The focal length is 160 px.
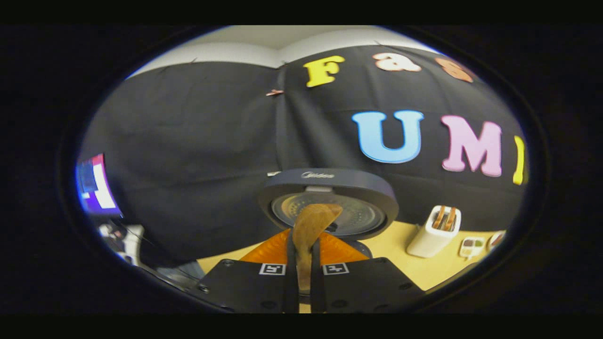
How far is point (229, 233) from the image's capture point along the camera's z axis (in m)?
1.015

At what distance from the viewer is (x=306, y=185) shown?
0.582 feet

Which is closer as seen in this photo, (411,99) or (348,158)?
(411,99)

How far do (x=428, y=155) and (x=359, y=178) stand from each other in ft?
1.877

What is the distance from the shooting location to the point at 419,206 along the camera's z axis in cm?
57.4

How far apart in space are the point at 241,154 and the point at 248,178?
208 mm

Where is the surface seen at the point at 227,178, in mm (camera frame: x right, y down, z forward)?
(-543, 47, 995)

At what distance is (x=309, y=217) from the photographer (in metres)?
0.111

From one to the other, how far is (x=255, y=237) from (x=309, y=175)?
1.229 metres

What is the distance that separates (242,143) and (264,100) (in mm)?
373

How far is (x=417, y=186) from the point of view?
0.539 metres

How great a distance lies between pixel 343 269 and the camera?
0.065 m

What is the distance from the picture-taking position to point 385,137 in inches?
23.35

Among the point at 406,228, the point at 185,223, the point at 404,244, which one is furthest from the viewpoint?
the point at 185,223

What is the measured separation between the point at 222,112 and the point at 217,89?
0.689 feet

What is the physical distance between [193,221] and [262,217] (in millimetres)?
557

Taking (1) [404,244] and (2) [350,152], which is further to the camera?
(2) [350,152]

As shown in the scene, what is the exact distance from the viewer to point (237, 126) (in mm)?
934

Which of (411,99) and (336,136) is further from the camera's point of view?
(336,136)

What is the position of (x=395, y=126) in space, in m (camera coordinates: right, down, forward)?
(0.419, -0.235, 0.549)

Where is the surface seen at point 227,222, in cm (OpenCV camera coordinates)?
(-58.5, 44.4, 100.6)

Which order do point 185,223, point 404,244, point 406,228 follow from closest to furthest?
point 404,244 < point 406,228 < point 185,223

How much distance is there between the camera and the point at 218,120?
0.841 meters
